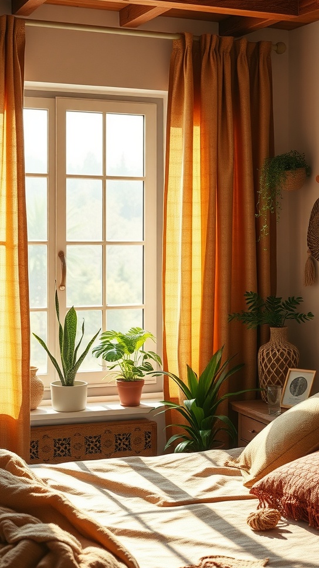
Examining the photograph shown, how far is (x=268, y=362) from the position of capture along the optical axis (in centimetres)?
390

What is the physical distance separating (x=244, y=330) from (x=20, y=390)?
136 cm

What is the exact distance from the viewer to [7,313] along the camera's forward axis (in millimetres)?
3686

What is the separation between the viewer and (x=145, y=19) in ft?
12.5

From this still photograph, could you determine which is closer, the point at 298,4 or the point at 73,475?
the point at 73,475

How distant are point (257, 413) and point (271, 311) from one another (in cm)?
65

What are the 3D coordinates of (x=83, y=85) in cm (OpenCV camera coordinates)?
(-43, -112, 394)

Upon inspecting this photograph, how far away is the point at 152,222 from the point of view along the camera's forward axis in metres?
4.30

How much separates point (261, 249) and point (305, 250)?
0.27 metres

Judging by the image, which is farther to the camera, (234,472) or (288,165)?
(288,165)

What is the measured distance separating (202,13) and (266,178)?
1.02 metres

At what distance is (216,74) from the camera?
4034mm

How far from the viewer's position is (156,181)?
14.0 feet

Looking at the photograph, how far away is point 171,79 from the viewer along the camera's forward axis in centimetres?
403

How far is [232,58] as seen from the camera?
13.5 ft

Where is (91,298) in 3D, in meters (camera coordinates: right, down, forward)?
(-0.41, 0.09, 4.19)

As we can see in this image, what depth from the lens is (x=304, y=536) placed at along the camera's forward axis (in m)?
2.18

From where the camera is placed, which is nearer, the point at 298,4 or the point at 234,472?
the point at 234,472

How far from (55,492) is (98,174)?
98.0 inches

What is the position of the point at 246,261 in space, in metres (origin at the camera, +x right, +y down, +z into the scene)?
(0.52, -0.13, 4.13)

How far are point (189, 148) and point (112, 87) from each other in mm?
567
